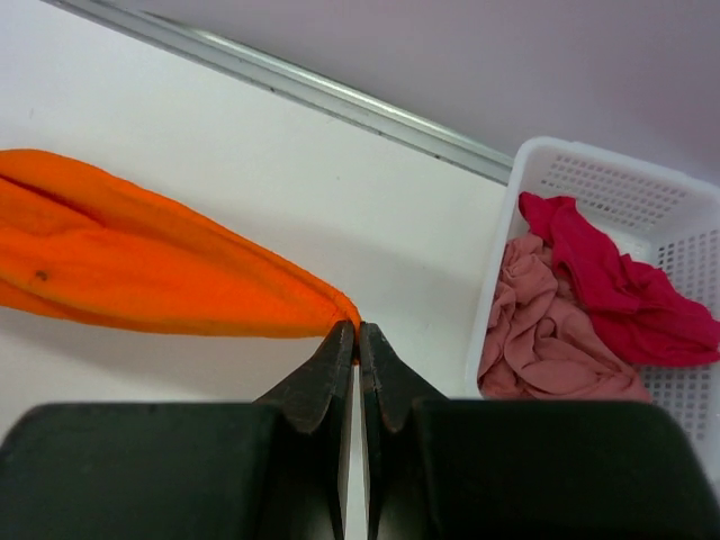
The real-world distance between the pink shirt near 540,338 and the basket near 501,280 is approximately 7.6 centimeters.
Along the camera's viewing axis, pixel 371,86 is 65.5 centimeters out.
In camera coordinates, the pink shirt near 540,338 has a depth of 48.9 centimeters.
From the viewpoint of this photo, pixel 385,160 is 64.5 centimeters away.
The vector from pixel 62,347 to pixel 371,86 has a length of 54.6 centimeters.
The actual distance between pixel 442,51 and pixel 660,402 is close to 48.4 centimeters.
